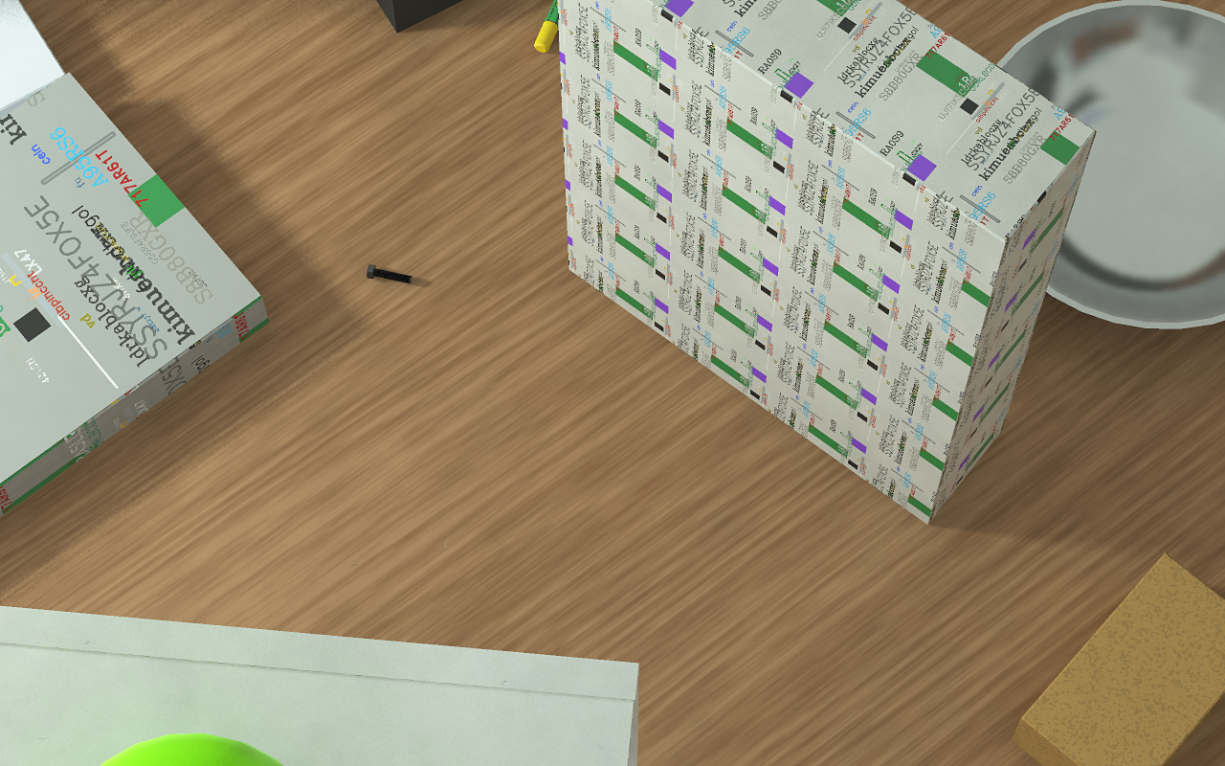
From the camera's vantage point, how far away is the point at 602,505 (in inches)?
49.33

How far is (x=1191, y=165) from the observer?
131.4 cm

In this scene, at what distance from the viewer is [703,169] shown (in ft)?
3.65

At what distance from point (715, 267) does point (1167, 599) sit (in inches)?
9.36

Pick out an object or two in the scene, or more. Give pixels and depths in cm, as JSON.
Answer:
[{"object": "bolt", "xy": [387, 275], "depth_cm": 129.3}]

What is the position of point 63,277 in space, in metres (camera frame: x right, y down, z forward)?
(-0.246, -0.047, 1.269)

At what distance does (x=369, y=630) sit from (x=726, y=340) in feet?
0.66

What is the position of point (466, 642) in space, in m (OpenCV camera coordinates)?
(-0.063, 0.112, 1.228)

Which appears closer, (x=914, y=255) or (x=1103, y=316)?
(x=914, y=255)

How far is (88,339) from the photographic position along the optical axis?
1.26m

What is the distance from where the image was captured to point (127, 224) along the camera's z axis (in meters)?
1.28

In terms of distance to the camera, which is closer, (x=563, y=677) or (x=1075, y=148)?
(x=563, y=677)

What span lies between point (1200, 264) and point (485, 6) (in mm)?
357

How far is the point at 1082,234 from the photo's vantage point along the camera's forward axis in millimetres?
1301

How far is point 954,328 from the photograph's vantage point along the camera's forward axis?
3.522ft

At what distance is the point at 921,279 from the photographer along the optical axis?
3.475 feet

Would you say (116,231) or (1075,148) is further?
(116,231)

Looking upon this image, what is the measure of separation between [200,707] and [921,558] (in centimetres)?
44.7
